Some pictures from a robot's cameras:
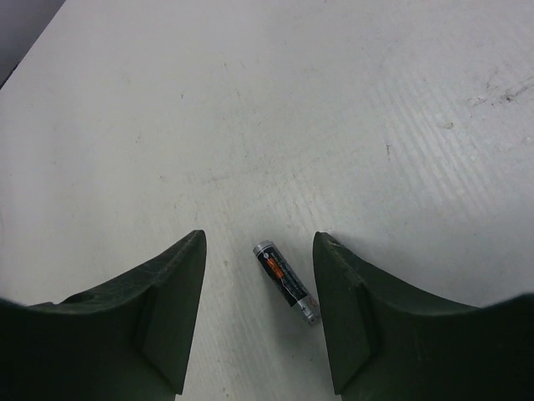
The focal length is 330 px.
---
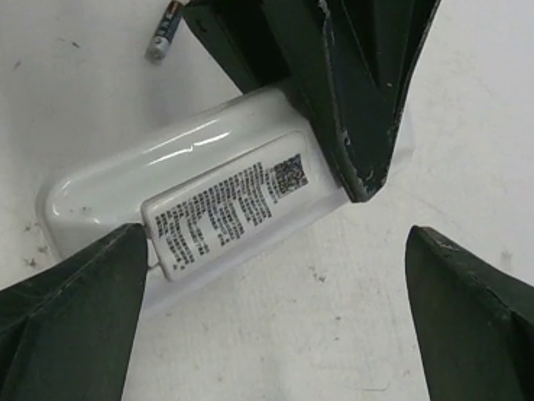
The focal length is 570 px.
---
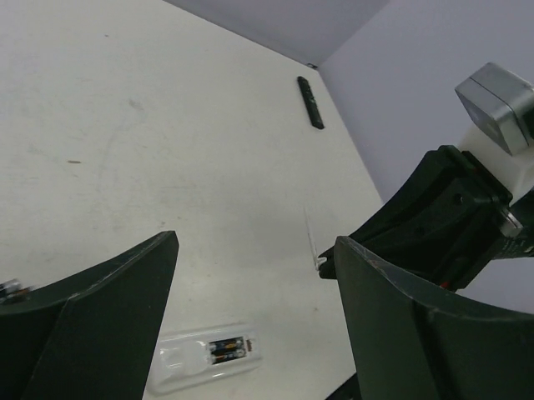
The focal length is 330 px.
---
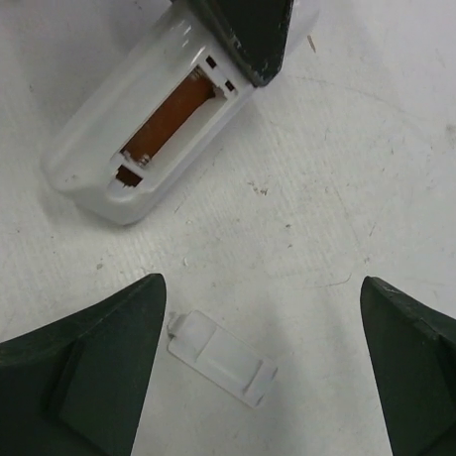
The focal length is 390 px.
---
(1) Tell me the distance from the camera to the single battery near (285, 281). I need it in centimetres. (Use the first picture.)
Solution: 15.2 centimeters
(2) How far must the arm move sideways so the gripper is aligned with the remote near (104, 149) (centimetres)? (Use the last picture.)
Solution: left by 5.8 centimeters
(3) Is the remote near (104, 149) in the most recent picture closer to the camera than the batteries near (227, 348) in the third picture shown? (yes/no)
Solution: yes
